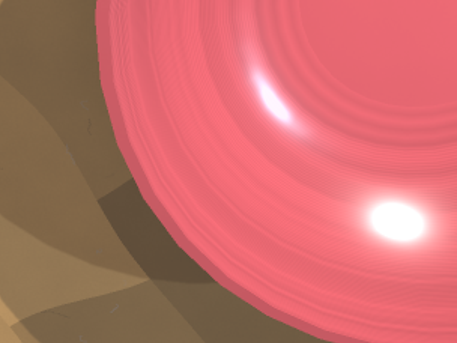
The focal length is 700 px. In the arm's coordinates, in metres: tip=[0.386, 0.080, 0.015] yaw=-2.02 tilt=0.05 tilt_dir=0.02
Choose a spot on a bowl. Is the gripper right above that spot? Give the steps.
Bowl: pixel (346, 0)
Spot straight below the gripper: (148, 102)
Error right in the image ≈ 0.056 m
Error up in the image ≈ 0.018 m
Image right, in the arm's axes = (cos(yaw), sin(yaw)) = (cos(-2.02), sin(-2.02)) = (-0.434, -0.901)
Image up, in the arm's axes = (-sin(yaw), cos(yaw)) = (0.901, -0.434)
Move = error right × image right + error up × image up = 0.056 × (-0.434, -0.901) + 0.018 × (0.901, -0.434) = (-0.008, -0.058) m
Goal = tip + move = (0.386, 0.080) + (-0.008, -0.058) = (0.378, 0.022) m
Length of the move = √((-0.008)² + (-0.058)²) = 0.059 m
Lined up (within 0.02 m)? 0.059 ≥ 0.02, so no
